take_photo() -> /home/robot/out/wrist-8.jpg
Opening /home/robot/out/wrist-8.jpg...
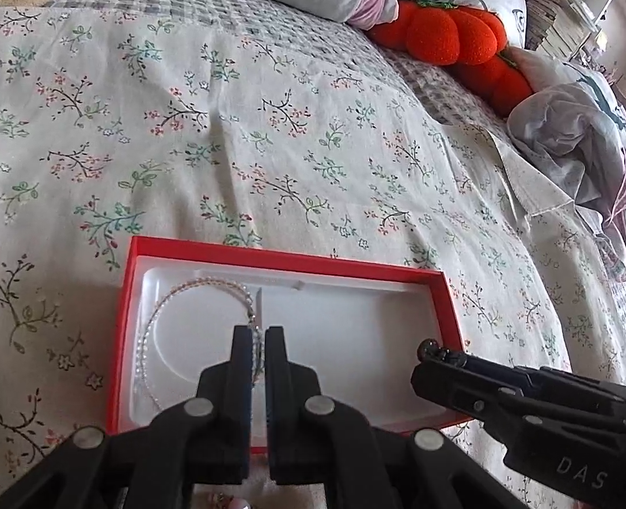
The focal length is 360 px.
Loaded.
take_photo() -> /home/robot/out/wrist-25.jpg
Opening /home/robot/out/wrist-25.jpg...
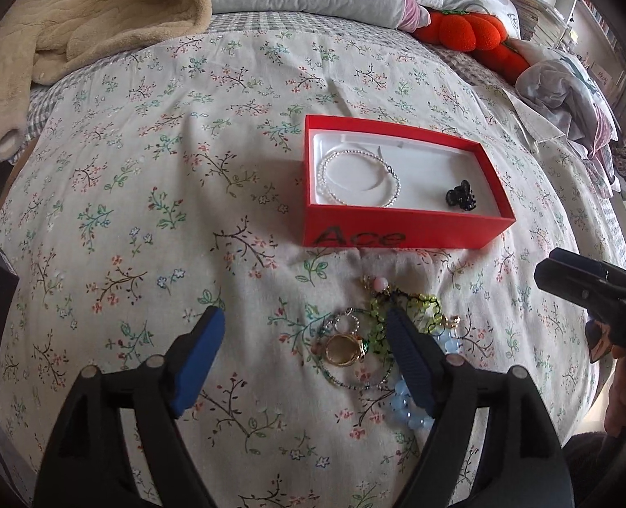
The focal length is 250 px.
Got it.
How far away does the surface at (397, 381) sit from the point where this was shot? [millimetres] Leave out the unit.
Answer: 162
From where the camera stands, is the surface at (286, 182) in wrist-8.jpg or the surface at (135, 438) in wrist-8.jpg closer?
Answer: surface at (135, 438) in wrist-8.jpg
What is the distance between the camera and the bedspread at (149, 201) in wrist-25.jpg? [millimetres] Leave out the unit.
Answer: 189
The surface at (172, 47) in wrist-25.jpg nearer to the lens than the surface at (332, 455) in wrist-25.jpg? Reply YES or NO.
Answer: NO.
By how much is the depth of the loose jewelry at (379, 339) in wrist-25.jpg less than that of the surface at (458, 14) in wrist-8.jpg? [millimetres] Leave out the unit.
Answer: 443
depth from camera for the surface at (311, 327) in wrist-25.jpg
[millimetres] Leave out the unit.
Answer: 172
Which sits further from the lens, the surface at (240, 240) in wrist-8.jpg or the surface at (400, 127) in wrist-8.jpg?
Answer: surface at (400, 127) in wrist-8.jpg
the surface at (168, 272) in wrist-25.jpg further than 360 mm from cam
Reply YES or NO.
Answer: NO.
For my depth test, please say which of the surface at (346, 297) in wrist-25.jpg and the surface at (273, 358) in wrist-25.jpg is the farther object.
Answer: surface at (346, 297) in wrist-25.jpg
